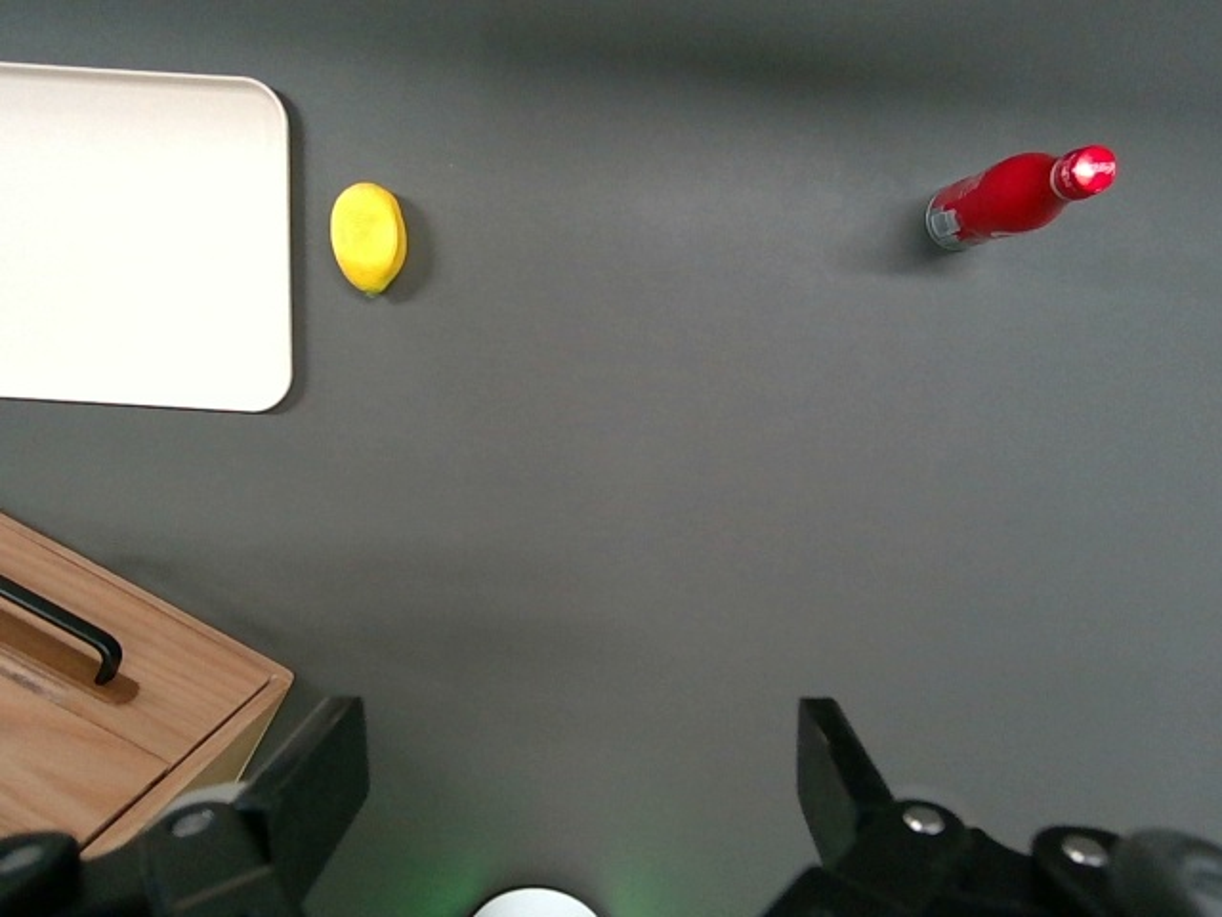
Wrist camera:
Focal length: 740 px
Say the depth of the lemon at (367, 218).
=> It's about 57.5cm away.
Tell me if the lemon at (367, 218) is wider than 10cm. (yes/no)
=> No
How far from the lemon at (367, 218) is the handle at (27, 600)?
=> I get 37.8cm.
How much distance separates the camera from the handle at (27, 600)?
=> 53.3cm.
